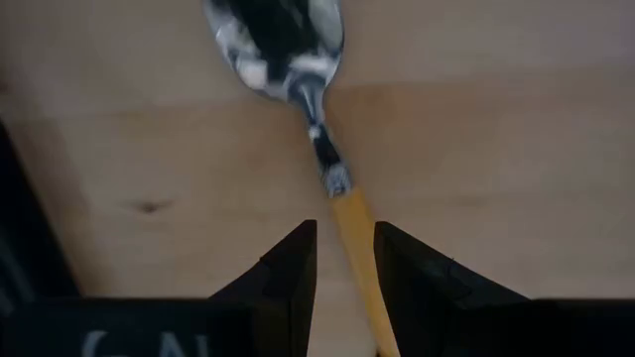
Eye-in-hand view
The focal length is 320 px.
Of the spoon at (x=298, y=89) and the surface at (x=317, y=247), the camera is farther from the surface at (x=317, y=247).
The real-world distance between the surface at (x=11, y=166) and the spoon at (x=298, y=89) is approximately 13.6 cm.
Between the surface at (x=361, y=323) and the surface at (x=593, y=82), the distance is 14.5 cm.
